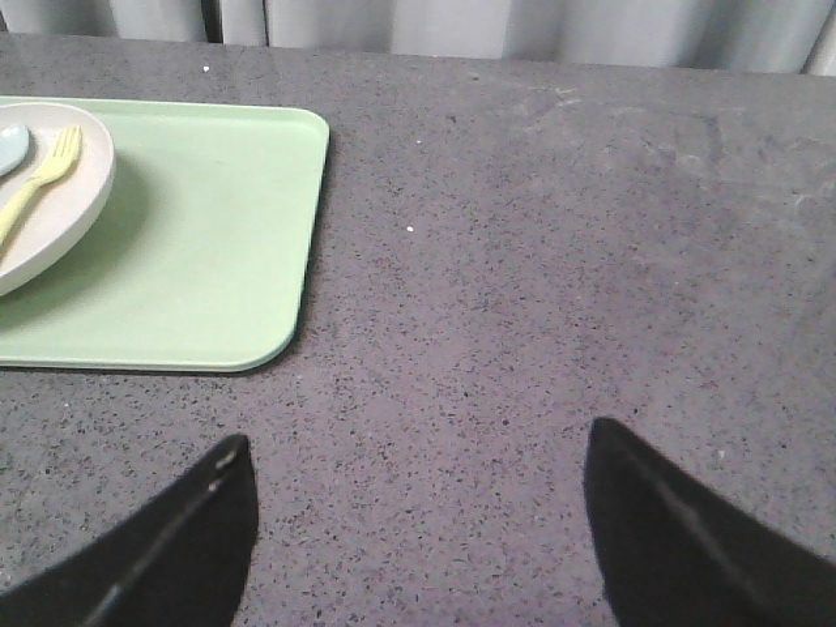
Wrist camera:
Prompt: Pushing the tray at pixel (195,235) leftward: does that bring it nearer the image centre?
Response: no

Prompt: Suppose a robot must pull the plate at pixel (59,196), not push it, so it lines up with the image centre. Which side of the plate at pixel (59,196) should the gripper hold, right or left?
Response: right

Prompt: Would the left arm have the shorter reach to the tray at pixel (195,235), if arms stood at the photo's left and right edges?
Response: yes

